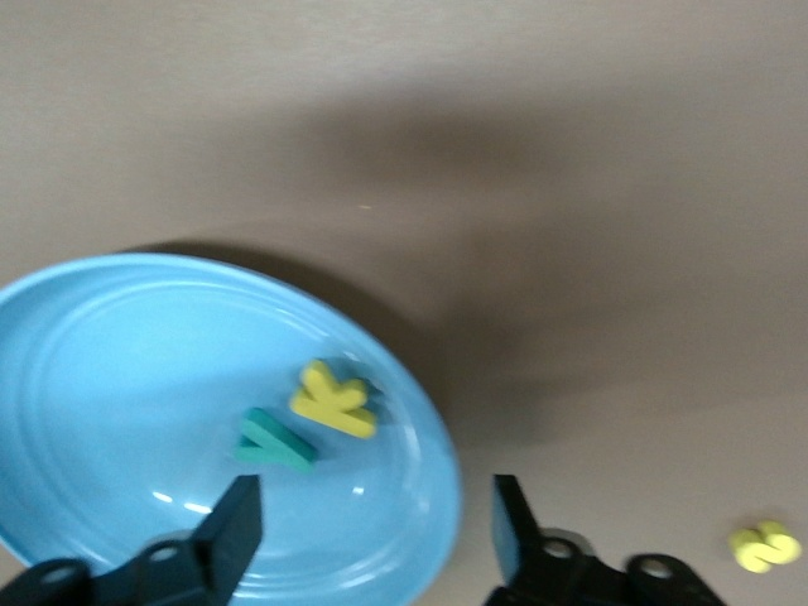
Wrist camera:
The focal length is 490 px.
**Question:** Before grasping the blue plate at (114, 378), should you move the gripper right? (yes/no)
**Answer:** no

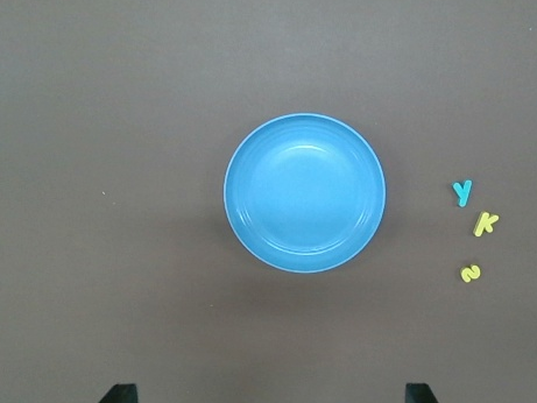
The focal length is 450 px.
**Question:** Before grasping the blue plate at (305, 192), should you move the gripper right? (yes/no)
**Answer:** yes

